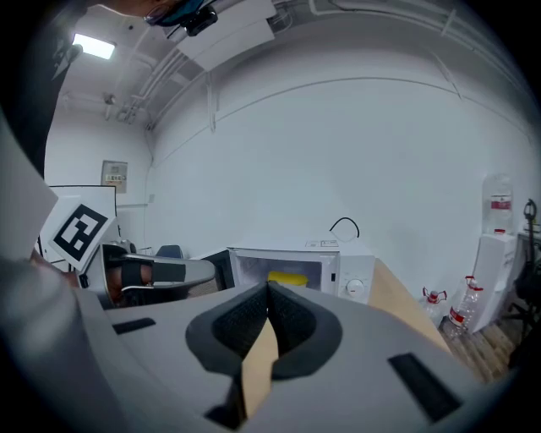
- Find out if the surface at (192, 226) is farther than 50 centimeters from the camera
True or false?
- True.
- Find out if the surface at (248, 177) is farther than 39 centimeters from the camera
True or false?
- True.
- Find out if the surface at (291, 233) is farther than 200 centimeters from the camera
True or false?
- False.
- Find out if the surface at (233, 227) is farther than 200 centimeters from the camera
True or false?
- False.
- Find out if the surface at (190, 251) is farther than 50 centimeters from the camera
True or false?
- True.
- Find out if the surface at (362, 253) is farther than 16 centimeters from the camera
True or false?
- True.
